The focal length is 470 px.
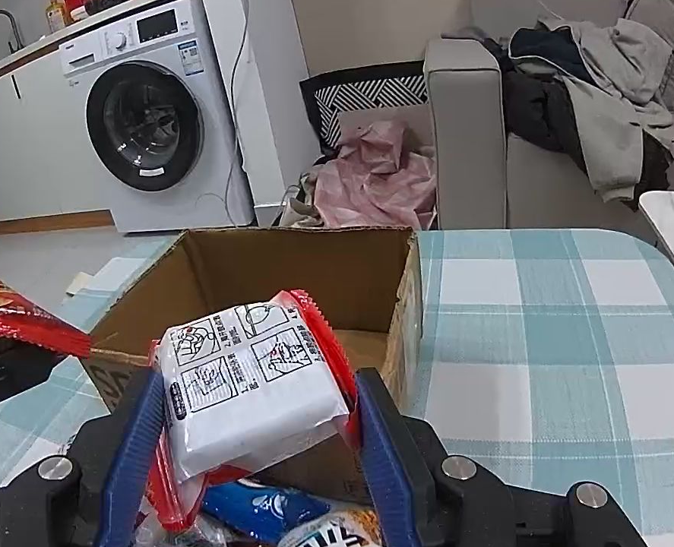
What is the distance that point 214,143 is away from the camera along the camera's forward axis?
1.52 metres

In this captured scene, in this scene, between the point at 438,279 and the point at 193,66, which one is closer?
the point at 438,279

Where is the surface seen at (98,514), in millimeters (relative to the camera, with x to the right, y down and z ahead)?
(-39, 42, 64)

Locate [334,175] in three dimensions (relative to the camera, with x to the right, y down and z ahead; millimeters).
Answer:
(-4, -361, 1714)

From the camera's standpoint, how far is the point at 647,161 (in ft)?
3.18

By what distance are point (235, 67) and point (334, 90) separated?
1.876 feet

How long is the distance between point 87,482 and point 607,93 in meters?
1.37

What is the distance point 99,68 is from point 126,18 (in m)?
0.23

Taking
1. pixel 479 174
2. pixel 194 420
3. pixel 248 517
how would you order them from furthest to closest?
pixel 479 174 > pixel 248 517 > pixel 194 420

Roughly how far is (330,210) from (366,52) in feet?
2.52

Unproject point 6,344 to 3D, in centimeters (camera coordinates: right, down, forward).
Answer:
(-14.1, 3.2, 16.3)

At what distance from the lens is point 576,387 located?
12.28 inches

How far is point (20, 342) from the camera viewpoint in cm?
16.6

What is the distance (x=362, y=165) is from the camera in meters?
1.80

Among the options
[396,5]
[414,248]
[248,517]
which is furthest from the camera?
[396,5]

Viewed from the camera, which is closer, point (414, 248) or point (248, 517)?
point (248, 517)

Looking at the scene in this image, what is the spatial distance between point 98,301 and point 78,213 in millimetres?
1739

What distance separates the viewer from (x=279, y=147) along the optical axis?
1579 mm

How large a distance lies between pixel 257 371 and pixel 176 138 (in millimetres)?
1662

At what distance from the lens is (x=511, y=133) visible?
1108 millimetres

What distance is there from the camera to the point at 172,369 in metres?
0.12

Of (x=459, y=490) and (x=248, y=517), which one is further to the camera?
(x=248, y=517)

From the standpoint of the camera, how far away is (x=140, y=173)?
158.3 cm
